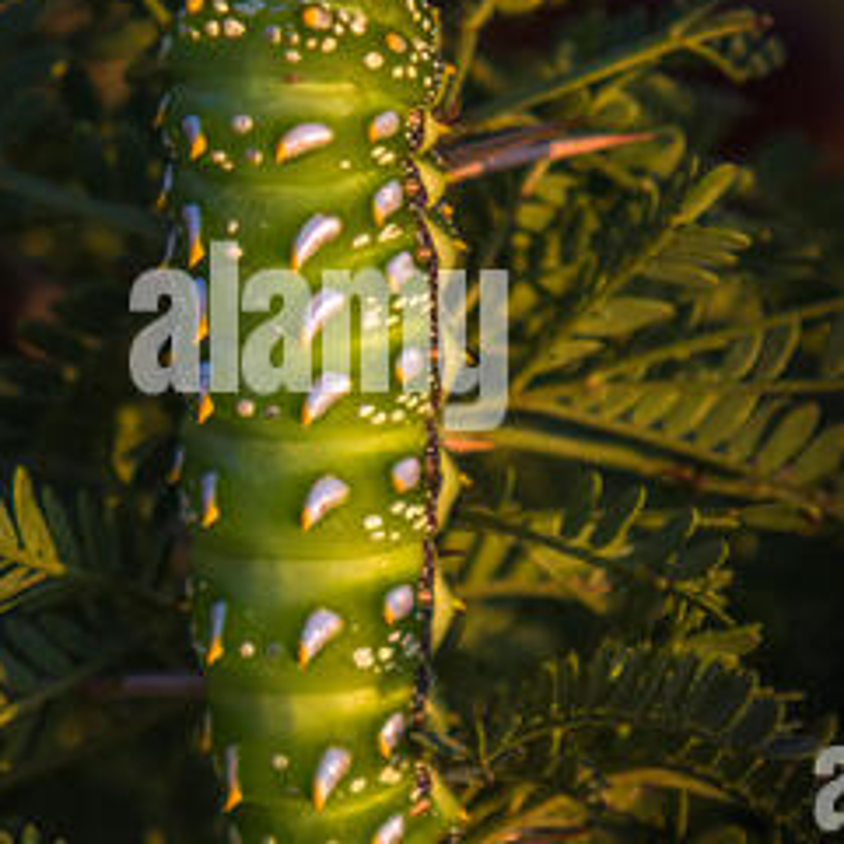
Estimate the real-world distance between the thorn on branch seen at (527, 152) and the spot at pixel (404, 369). Roughly 16 millimetres.
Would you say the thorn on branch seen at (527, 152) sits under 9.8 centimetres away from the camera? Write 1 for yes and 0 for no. 0
